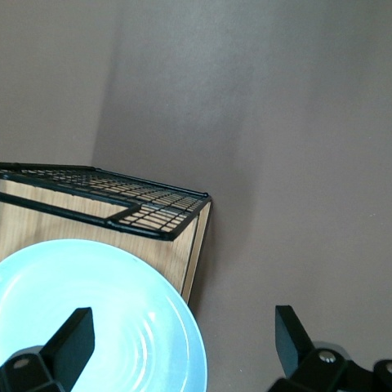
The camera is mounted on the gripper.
1. what sideways move puts the gripper in line with the plate at pixel x=40, y=310?
left by 11.0 centimetres
2. Would the hand remain short of the plate at pixel x=40, y=310 following a 4 centimetres forward move along its axis?
yes
